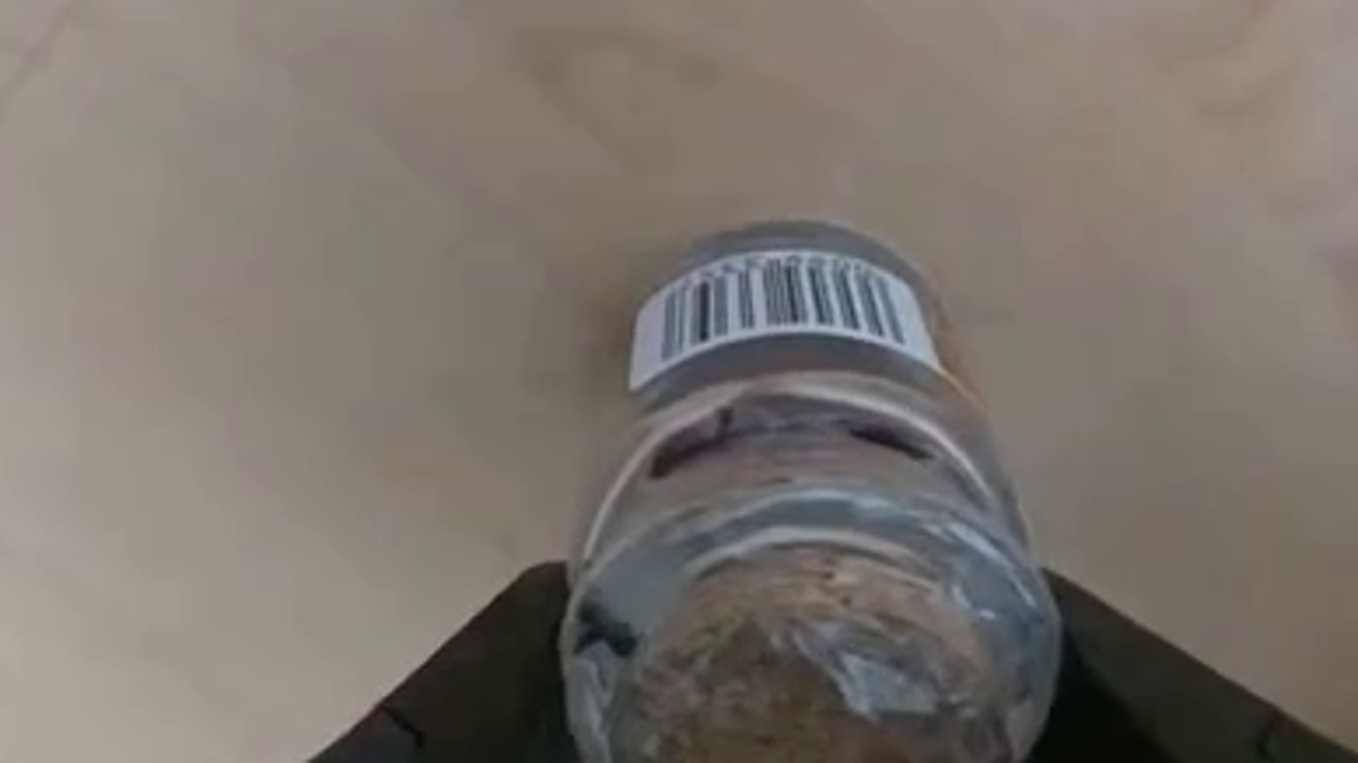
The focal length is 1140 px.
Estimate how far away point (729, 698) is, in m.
0.079
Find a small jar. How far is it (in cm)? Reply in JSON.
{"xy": [813, 617], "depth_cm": 7.7}
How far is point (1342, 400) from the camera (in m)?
0.128
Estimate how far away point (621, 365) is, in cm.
12.8
